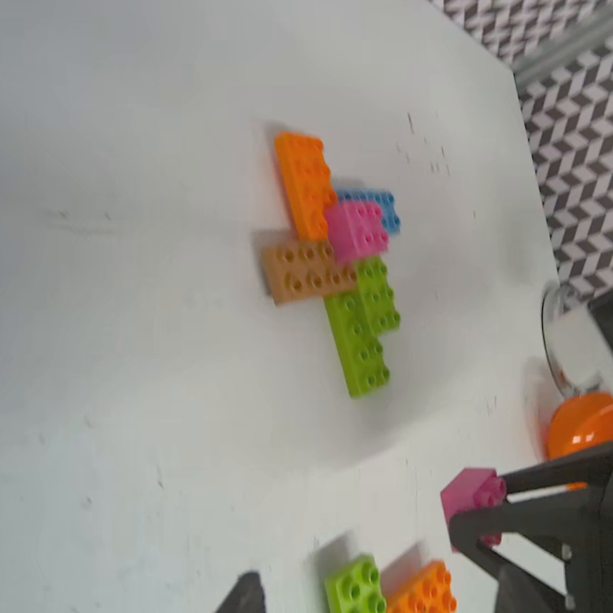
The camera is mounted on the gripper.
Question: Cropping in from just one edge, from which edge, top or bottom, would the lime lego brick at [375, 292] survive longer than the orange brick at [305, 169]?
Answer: top

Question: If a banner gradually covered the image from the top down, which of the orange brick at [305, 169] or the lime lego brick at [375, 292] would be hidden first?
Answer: the orange brick

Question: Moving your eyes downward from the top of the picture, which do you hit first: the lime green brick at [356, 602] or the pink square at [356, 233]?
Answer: the pink square

